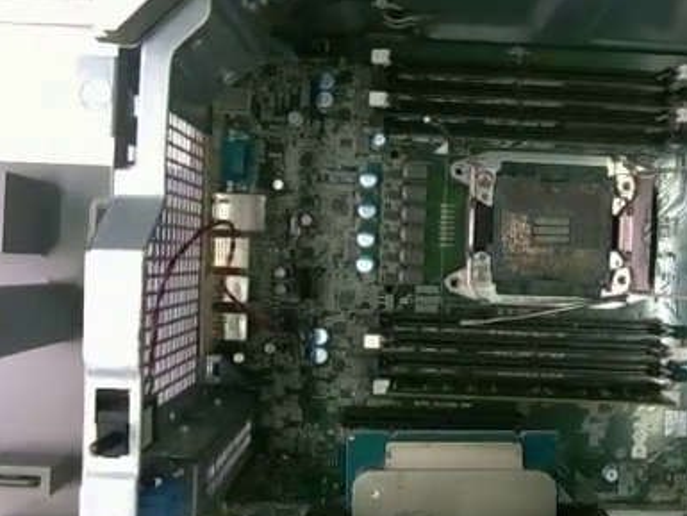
Question: From this vantage point, how far off is pixel (386, 168) in cm? Answer in JSON.
Answer: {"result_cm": 35}

Question: Estimate how far from the lens pixel (397, 68) is. Use cm. Answer in JSON.
Answer: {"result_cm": 35}

Question: i need the depth for pixel (423, 15)
Use cm. Answer in JSON.
Answer: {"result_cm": 32}

Question: In the actual world, pixel (652, 341) is how far from pixel (386, 168) in cm? Answer in JSON.
Answer: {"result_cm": 16}

Question: Guess how far pixel (229, 345) is from the lens. Use cm. Answer in JSON.
Answer: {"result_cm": 35}

Question: How distant is pixel (229, 345) from pixel (430, 136) in cm? Answer in JSON.
Answer: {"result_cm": 14}

Question: How far off is pixel (652, 341) from whoever took this picture in cm? Answer in JSON.
Answer: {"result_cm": 34}

